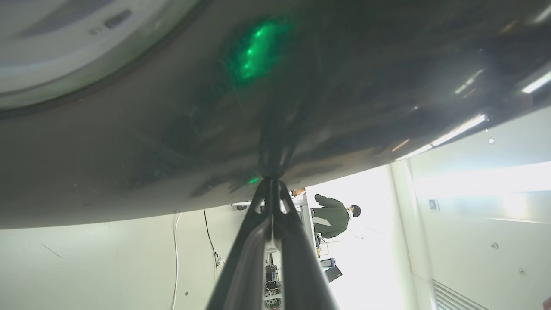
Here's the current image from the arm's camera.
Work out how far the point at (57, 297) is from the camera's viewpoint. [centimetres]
Estimated at 45.8 centimetres.
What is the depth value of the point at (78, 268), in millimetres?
I'd say 540 millimetres.
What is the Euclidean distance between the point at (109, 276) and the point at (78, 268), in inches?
I get 4.8 inches.
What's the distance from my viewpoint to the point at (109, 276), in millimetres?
The depth is 638 millimetres.
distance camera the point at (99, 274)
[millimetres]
About 601 millimetres from the camera.
